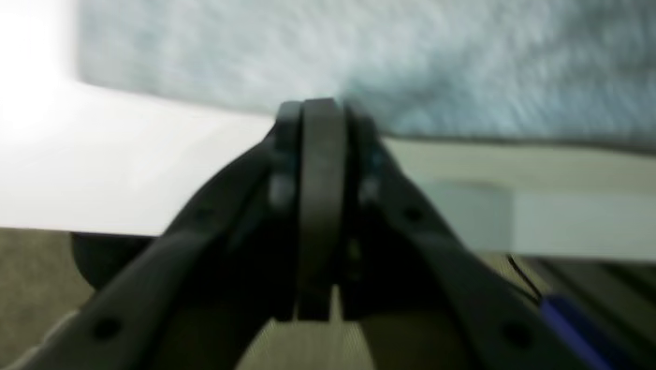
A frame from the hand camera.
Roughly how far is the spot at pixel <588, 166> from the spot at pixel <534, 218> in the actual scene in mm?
25
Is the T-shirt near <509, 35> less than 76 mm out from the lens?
no
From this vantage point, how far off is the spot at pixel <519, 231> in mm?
184
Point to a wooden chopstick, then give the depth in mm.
not found
